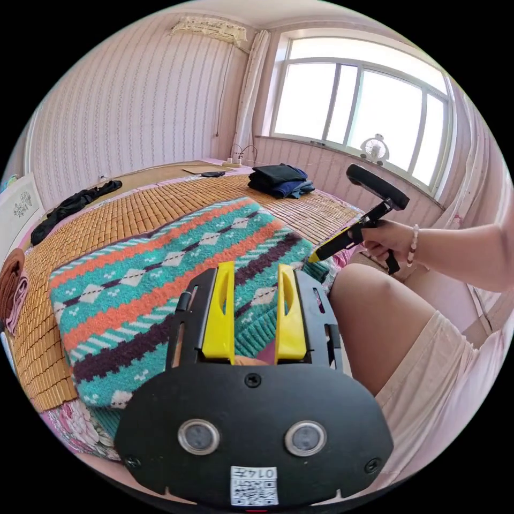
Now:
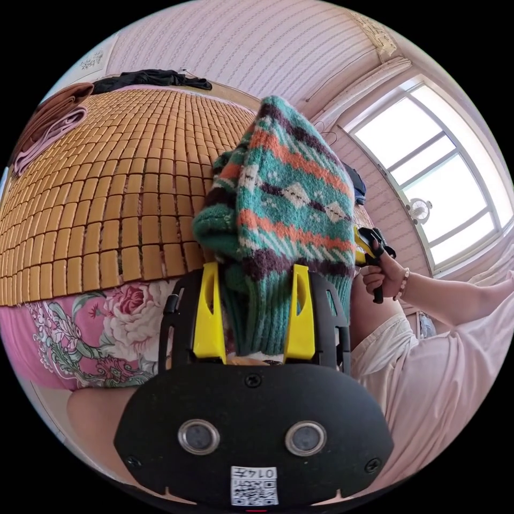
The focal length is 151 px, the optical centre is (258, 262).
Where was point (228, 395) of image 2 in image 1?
on the gripper
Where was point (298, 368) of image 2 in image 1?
on the gripper
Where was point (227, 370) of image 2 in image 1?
on the gripper
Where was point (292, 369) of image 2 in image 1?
on the gripper
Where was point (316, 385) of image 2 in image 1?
on the gripper
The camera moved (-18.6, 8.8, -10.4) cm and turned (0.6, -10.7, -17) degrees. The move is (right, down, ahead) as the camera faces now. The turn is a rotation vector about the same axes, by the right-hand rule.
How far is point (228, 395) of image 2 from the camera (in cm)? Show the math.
Match in image 1: it moves with the camera, so can't triangulate
Depth ≈ 4.0 cm
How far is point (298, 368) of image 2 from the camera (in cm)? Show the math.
Match in image 1: it moves with the camera, so can't triangulate
Depth ≈ 4.9 cm
